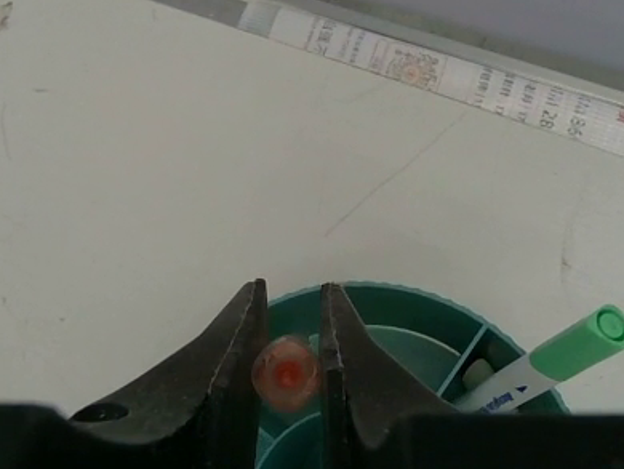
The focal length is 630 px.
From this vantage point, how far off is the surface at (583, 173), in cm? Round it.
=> roughly 32 cm
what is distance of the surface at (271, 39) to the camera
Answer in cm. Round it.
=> roughly 38 cm
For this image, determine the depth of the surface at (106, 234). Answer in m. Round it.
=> roughly 0.35 m
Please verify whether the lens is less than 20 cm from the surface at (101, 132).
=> nope
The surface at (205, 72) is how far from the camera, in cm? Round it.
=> roughly 37 cm
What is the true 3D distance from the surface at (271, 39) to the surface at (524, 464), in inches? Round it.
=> roughly 15 in
